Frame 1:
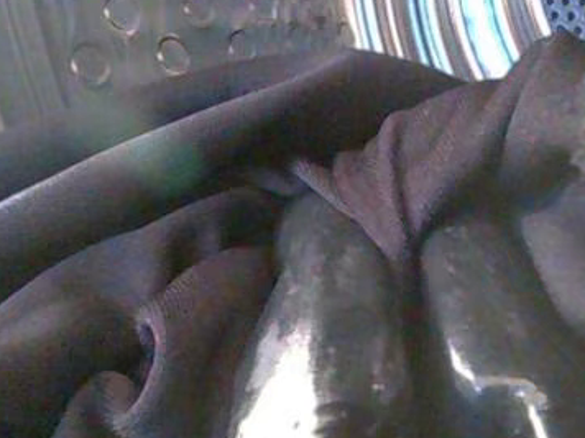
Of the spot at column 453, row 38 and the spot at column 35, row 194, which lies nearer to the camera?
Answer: The spot at column 35, row 194
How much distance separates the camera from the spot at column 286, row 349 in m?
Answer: 0.06 meters
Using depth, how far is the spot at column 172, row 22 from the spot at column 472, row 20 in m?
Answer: 0.28 meters
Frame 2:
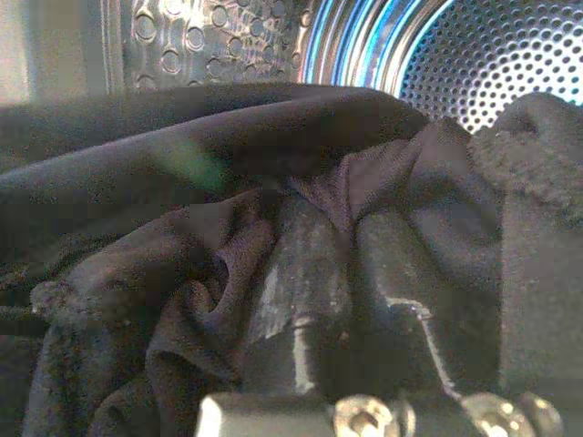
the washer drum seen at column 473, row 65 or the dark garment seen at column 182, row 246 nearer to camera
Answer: The dark garment
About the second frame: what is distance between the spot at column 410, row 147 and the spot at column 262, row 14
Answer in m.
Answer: 0.41 meters
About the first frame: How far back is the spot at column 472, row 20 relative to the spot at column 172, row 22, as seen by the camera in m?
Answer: 0.17 meters
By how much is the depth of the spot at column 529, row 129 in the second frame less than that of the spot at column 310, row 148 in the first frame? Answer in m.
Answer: 0.03 meters
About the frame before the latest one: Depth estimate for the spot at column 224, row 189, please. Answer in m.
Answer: 0.09 meters
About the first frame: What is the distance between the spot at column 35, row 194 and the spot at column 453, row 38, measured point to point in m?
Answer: 0.51 meters
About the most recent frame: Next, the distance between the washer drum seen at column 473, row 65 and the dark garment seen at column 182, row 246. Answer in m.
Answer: 0.52 meters
